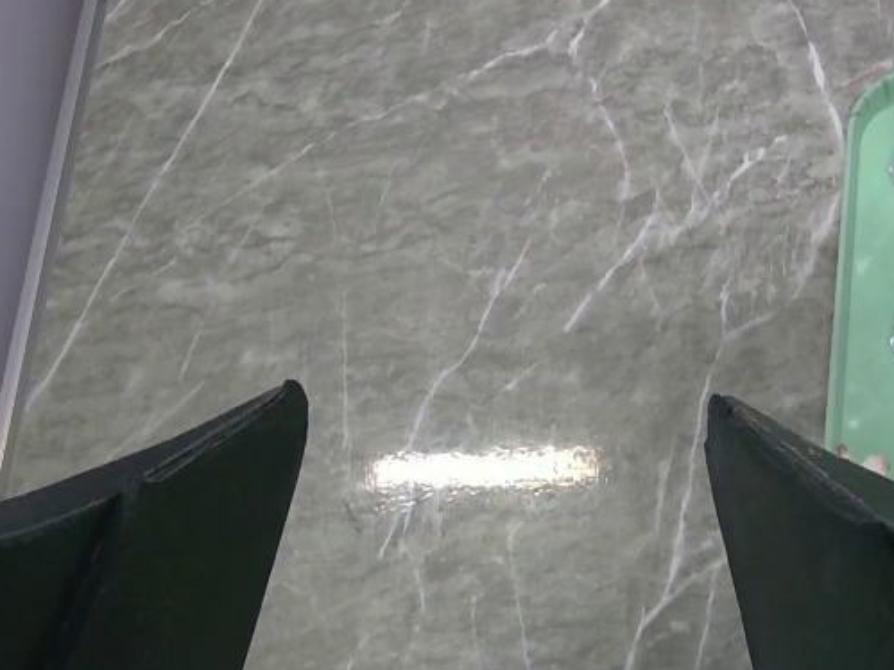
The sideways correction needed to align the end effector with the mint-green blossom-printed tray at pixel (866,303) is 17.6 cm to the right.
The forward distance from the fingertips along the gripper's pointing direction to the mint-green blossom-printed tray at pixel (866,303) is 15.8 cm.
